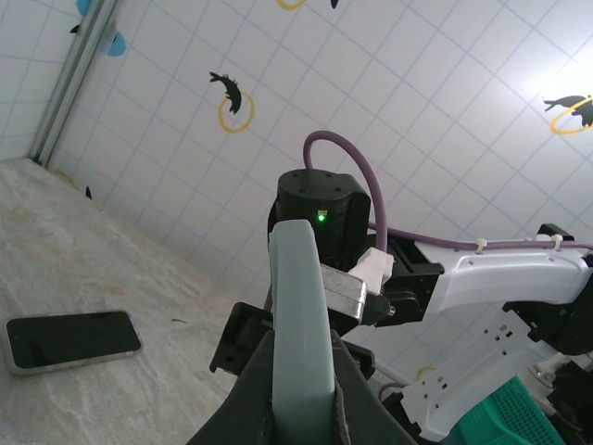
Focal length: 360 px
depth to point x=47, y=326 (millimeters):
430
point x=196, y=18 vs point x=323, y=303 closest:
point x=323, y=303
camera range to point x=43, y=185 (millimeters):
649
